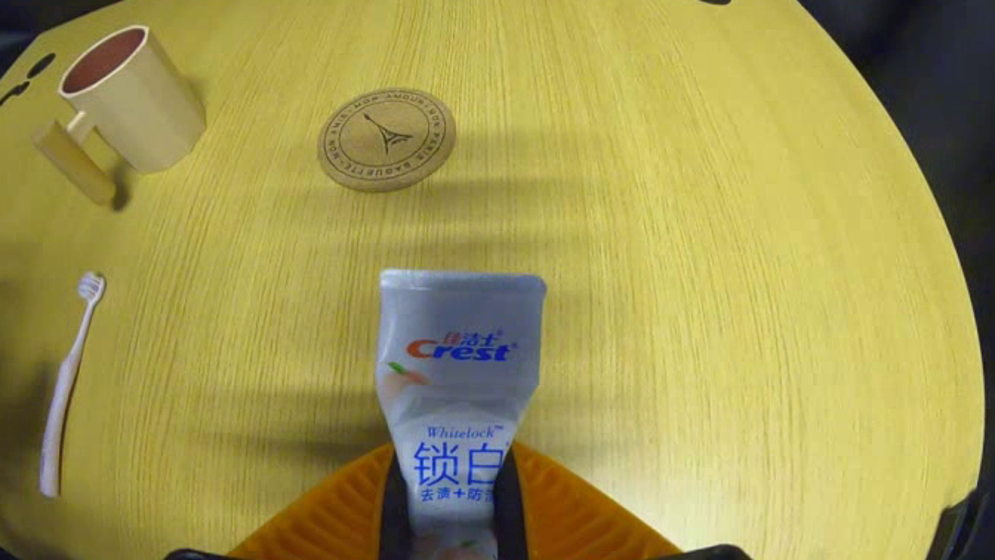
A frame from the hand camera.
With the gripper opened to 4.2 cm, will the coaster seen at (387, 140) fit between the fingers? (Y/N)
N

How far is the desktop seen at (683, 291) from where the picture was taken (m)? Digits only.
0.237

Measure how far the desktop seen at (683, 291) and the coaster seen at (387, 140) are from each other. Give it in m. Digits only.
0.208

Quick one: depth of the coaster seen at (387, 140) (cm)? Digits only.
30.0

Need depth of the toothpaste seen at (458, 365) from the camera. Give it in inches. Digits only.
5.2

